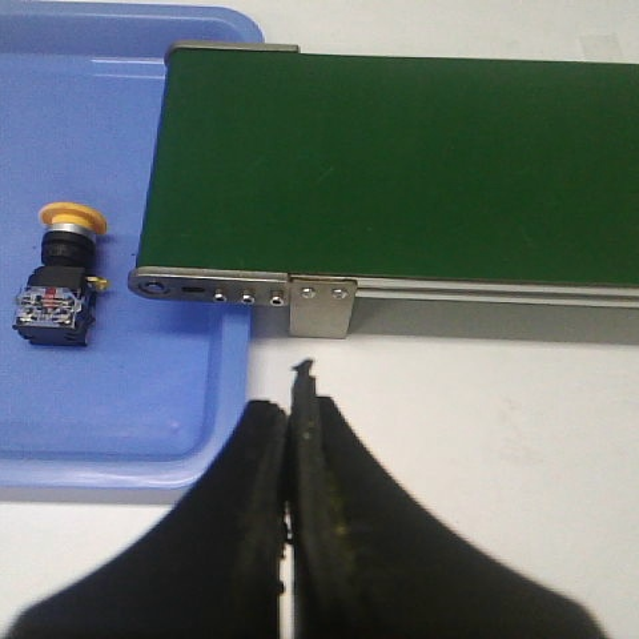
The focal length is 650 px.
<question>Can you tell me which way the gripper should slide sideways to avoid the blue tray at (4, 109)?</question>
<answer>right</answer>
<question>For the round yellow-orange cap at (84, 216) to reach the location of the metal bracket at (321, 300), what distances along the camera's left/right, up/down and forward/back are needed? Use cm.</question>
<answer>right 13.2; down 4.7; back 4.2</answer>
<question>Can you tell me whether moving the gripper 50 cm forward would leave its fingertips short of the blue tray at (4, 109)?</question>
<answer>no</answer>
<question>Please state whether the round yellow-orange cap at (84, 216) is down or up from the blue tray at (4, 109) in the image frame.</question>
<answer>down</answer>
